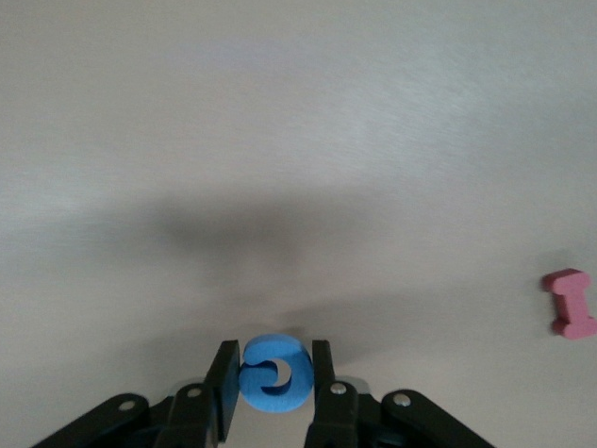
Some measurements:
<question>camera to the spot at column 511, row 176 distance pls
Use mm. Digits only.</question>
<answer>162</answer>
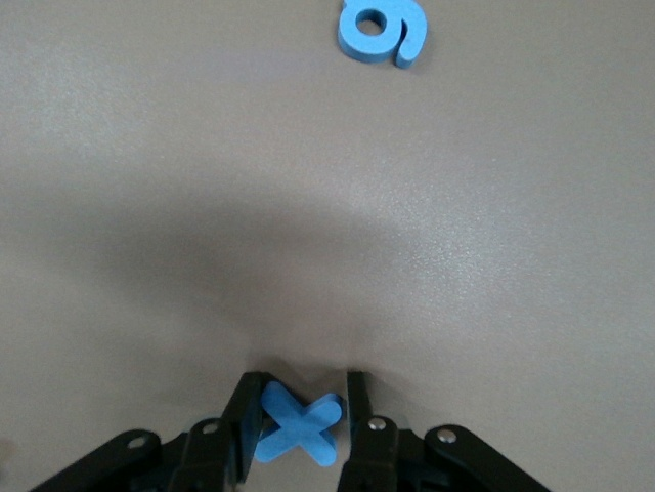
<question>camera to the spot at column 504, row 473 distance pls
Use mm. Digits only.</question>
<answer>93</answer>
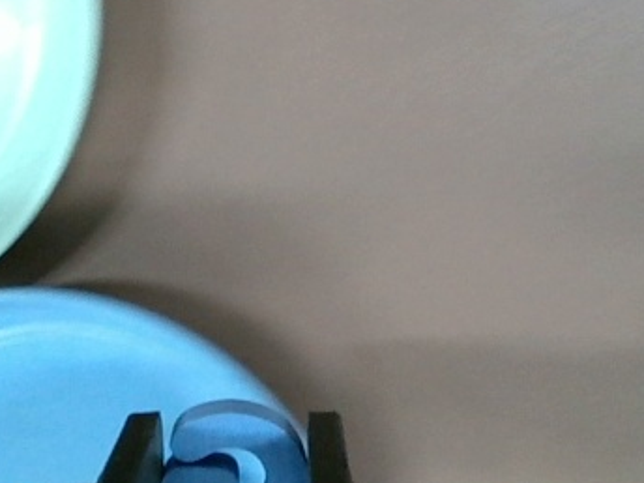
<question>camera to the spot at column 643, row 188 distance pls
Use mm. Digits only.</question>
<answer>224</answer>
